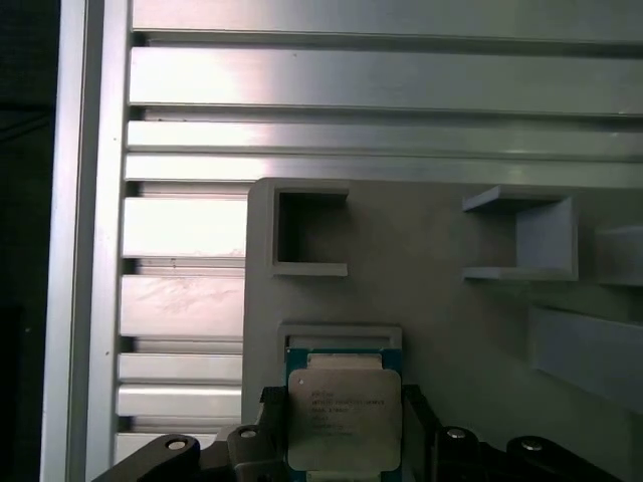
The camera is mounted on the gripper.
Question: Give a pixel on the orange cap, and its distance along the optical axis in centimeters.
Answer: I can't tell, because I don't see any orange cap.

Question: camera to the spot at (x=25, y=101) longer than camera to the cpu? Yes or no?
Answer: yes

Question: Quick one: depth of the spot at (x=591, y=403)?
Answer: roughly 19.6 centimetres

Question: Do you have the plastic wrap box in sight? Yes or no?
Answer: no

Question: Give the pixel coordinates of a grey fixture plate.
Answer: (x=442, y=332)

